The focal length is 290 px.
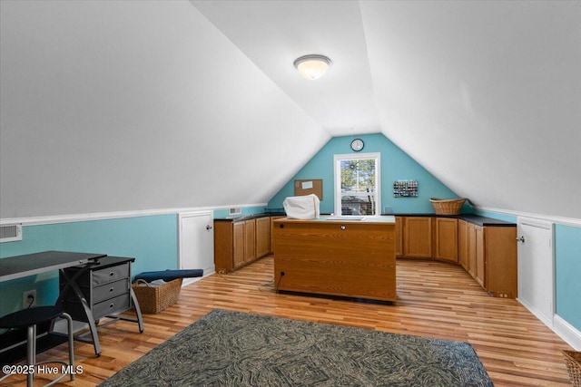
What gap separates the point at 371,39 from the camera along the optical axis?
94.0 inches

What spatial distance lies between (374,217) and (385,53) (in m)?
1.97

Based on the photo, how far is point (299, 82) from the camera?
11.2ft

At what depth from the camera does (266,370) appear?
6.82 feet

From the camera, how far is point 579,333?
2219 millimetres

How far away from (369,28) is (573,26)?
144 cm

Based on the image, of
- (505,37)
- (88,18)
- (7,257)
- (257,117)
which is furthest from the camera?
(257,117)

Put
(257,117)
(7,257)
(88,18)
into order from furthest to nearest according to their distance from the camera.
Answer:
(257,117)
(7,257)
(88,18)

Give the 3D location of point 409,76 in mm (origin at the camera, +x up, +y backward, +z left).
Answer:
(1038, -2574, -1058)

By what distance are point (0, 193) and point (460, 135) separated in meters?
3.89

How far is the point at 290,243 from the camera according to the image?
3.61 m

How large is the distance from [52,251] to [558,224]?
14.5 feet

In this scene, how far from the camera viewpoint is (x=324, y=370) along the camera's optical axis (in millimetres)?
2061

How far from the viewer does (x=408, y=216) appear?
5465mm

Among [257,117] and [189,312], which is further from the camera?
[257,117]

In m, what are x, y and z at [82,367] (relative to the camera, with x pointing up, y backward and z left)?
(-1.25, -2.09, 1.50)

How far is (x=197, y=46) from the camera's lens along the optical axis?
2305 millimetres

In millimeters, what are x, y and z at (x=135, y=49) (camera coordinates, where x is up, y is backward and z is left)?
(980, -1971, 1051)

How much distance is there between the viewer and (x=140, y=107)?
2.34 meters

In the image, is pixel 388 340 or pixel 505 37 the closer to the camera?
pixel 505 37

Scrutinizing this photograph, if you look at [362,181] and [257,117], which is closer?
[257,117]

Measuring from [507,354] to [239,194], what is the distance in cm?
422

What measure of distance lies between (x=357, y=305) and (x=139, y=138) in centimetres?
279
